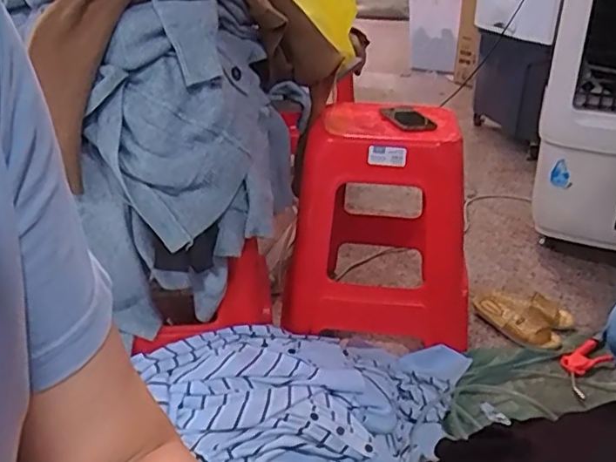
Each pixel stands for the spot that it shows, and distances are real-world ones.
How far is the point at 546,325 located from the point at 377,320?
0.411m

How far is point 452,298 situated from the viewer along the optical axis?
120.3 cm

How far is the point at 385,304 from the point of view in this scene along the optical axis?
45.55 inches

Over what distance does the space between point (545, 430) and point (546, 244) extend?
977mm

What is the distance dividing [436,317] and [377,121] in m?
0.408

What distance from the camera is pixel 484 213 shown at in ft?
6.161

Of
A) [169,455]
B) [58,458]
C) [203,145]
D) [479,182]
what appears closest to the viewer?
[58,458]

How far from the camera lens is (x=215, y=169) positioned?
3.072 feet

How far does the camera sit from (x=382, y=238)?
148.2cm

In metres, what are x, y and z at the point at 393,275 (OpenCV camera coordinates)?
(0.231, 0.121, 1.603)

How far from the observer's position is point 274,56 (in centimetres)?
108.7

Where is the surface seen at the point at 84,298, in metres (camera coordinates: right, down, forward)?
(-0.103, 0.031, 0.279)

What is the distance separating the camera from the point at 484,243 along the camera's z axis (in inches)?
70.34

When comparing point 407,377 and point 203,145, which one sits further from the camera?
point 407,377

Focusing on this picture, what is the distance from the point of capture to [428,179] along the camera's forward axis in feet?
3.603

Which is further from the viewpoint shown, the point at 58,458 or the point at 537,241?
the point at 537,241

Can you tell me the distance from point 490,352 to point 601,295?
1.448 feet

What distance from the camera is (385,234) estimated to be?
4.830ft

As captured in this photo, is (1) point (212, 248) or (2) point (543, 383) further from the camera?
(2) point (543, 383)

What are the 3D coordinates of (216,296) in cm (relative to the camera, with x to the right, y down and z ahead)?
(-16.1, 11.6, 105.7)

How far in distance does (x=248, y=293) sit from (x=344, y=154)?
1.052ft

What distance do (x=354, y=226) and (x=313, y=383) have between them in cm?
61.4

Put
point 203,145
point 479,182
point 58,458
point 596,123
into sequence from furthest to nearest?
point 479,182 → point 596,123 → point 203,145 → point 58,458
